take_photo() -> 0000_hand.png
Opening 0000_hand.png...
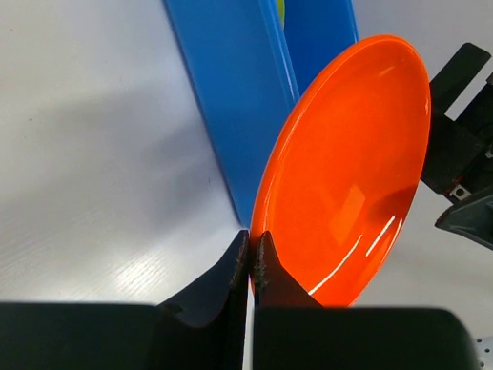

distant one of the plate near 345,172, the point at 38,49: the point at 38,49
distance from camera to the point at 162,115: 43 cm
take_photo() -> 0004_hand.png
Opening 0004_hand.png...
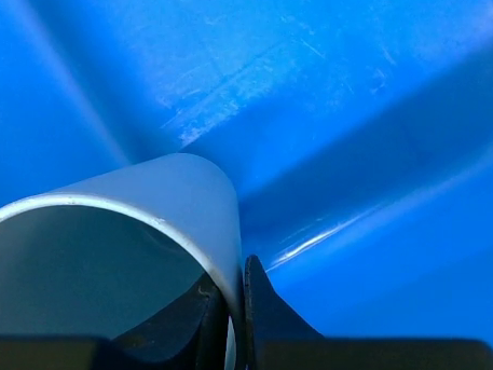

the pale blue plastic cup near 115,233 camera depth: 20 cm
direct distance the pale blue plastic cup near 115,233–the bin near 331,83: 14 cm
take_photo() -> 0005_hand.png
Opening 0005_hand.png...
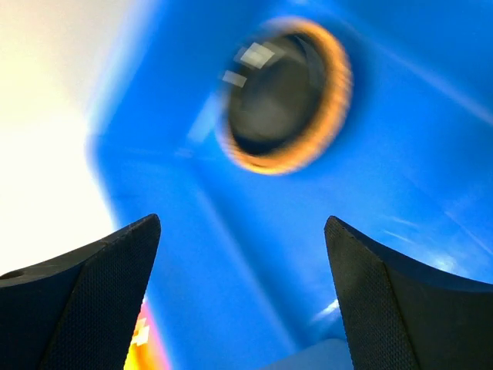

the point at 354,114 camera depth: 33 cm
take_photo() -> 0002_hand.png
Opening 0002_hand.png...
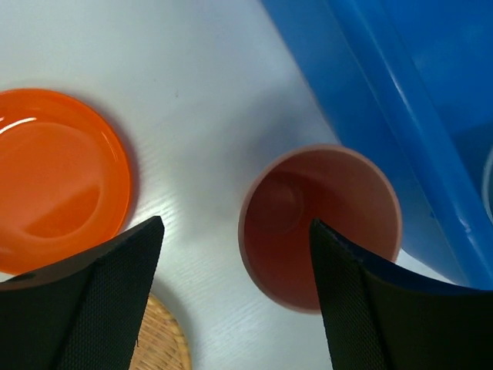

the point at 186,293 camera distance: 27 cm
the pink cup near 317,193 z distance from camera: 24 cm
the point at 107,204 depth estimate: 25 cm
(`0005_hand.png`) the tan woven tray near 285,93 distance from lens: 35 cm
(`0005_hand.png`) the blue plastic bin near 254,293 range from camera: 38 cm
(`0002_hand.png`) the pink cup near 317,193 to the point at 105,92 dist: 20 cm
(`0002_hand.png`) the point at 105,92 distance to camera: 26 cm
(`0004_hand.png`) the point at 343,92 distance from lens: 24 cm
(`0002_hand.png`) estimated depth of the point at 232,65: 27 cm
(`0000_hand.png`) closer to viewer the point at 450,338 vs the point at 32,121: the point at 450,338
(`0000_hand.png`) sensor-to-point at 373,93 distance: 19 cm
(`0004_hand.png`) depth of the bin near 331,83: 24 cm
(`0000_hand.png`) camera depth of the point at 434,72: 65 cm
